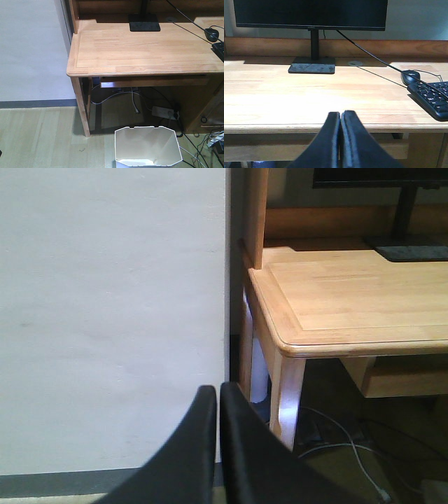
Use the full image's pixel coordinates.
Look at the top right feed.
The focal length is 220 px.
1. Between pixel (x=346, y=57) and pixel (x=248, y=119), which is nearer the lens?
It looks like pixel (x=248, y=119) is nearer.
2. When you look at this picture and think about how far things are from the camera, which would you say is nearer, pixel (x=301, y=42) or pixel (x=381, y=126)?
Pixel (x=381, y=126) is the nearer one.
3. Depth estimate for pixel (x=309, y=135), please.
Looks like 56.0 centimeters.
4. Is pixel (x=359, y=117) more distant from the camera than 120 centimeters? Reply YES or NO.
NO
